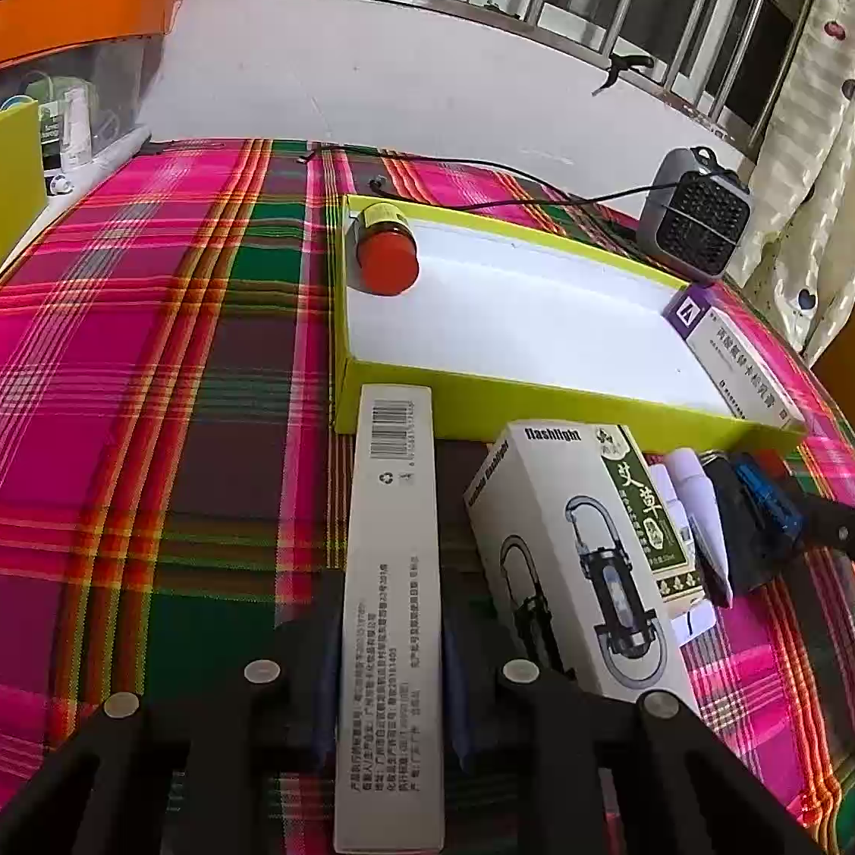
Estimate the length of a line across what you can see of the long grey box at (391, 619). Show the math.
True size ≈ 2.2 cm
Edges: (342, 619), (441, 621)
Size in pixels = √((441 - 342)² + (621 - 619)²) = 99 px
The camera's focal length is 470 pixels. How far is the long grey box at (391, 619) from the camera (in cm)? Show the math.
Depth = focal length × true size / size in pixels = 470 × 2.2 / 99 = 10.4 cm
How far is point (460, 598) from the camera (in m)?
0.105
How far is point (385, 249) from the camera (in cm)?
20.8
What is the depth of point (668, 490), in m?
0.153
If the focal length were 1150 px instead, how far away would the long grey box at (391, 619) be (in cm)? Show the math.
Depth = focal length × true size / size in pixels = 1150 × 2.2 / 99 = 25.6 cm
